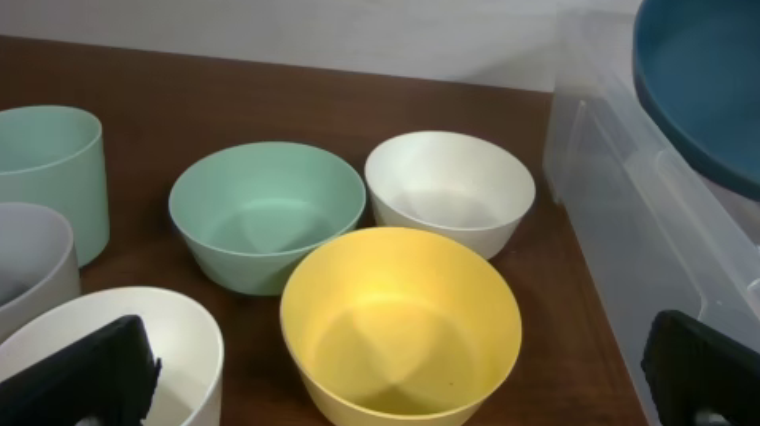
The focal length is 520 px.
<question>Is the mint cup at (19,156) left or right of the gripper, and by how much? Round it.</question>
<answer>9 inches to the left</answer>
<question>How far forward, along the gripper's axis, is the yellow bowl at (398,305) from the tips of the jaws? Round it.</question>
<answer>approximately 7 inches</answer>
<question>What distance along the pointing axis separates the jaws from the mint cup at (19,156)? Round it.</question>
<answer>approximately 8 inches</answer>
